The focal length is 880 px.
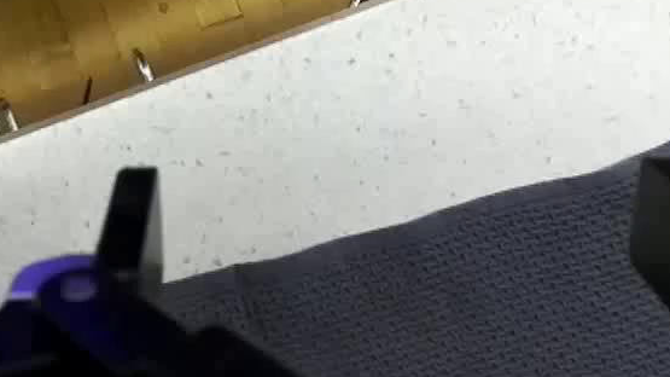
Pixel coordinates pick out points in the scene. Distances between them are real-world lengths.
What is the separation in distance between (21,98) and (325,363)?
0.909 meters

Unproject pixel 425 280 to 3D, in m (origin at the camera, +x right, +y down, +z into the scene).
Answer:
(0.036, 0.037, 0.373)

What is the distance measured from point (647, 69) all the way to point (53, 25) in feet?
3.053

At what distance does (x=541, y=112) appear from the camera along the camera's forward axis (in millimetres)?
375

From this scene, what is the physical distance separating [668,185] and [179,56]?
109.4cm

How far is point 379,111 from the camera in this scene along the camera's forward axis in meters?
0.357

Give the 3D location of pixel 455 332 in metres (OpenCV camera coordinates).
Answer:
(0.049, 0.059, 0.381)

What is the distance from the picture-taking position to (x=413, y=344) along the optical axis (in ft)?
1.236

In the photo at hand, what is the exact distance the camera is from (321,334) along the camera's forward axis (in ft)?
1.197

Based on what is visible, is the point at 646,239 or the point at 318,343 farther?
the point at 318,343

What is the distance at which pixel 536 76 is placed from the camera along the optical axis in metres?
0.371

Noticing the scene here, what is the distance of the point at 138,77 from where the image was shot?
3.903 feet

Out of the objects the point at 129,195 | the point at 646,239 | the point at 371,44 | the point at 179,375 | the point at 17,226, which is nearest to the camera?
the point at 179,375

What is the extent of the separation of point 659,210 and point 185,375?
0.314 ft

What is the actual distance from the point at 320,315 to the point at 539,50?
14.0 centimetres

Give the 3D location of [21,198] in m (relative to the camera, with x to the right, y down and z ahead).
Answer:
(-0.120, 0.004, 0.328)

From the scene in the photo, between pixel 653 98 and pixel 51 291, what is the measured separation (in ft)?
1.072

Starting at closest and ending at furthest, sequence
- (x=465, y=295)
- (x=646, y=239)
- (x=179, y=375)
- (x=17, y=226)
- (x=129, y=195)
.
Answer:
(x=179, y=375), (x=129, y=195), (x=646, y=239), (x=17, y=226), (x=465, y=295)

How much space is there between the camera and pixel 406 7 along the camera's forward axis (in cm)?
35.2

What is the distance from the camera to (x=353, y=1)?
3.983 ft

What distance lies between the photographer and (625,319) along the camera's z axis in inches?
15.75

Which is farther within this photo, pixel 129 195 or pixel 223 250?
pixel 223 250
